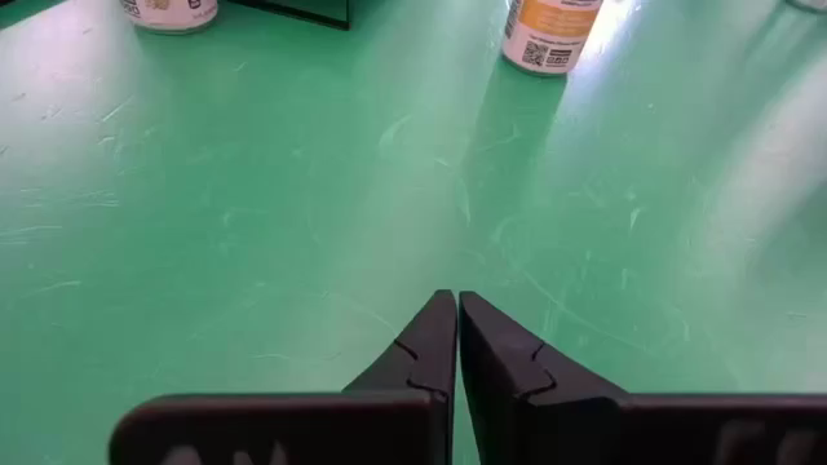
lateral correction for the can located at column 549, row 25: right
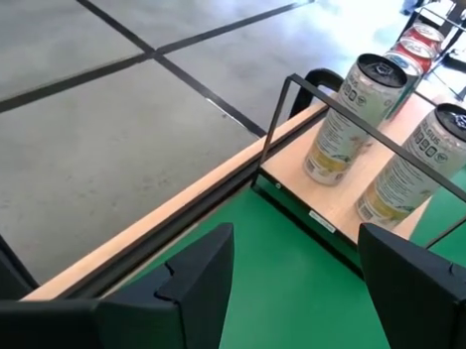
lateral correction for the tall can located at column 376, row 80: right
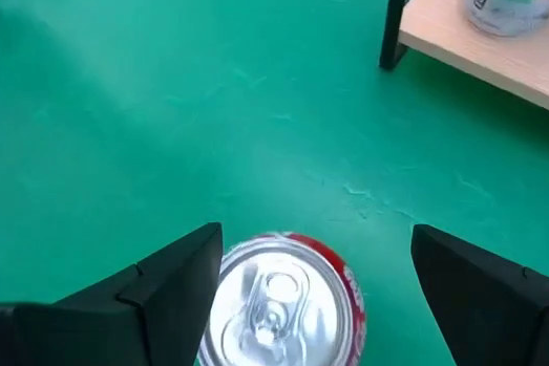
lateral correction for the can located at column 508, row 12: right
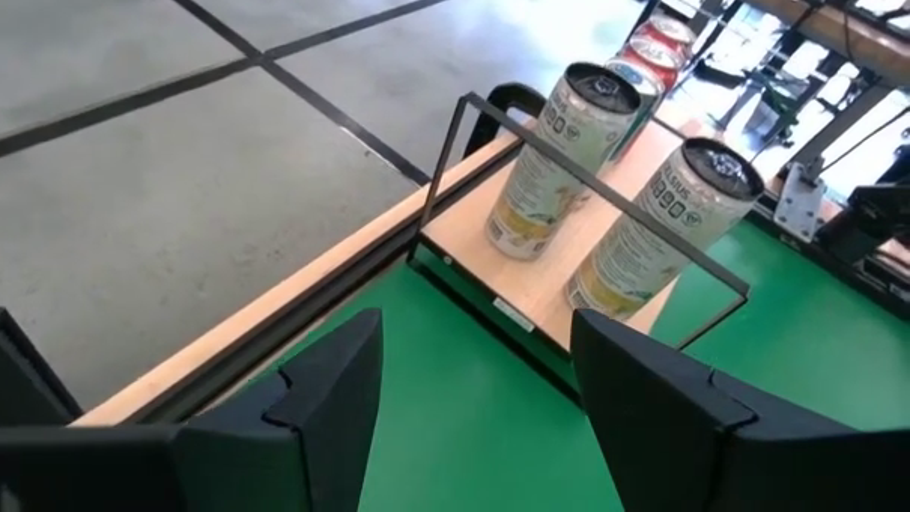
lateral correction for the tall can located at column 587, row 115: right
